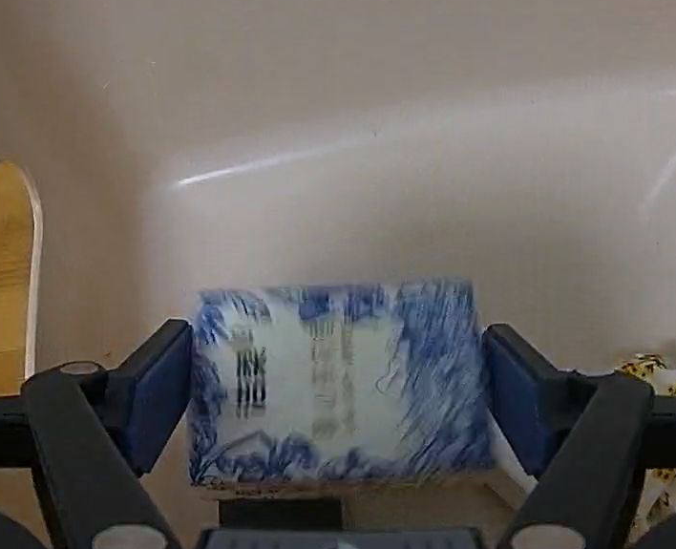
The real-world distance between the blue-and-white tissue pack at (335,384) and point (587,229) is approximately 15.2cm.
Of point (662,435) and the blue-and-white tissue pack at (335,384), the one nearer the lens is point (662,435).
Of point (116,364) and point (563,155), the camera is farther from point (563,155).
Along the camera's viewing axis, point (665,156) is 26.7cm out.
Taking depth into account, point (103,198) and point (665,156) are 21.8cm apart.
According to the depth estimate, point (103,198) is 24.2cm from the camera.
